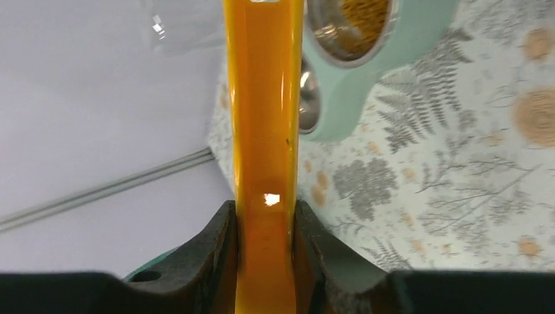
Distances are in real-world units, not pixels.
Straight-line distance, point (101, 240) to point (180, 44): 56.7 centimetres.
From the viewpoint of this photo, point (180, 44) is 68.6 centimetres away.
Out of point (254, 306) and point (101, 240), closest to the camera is point (254, 306).
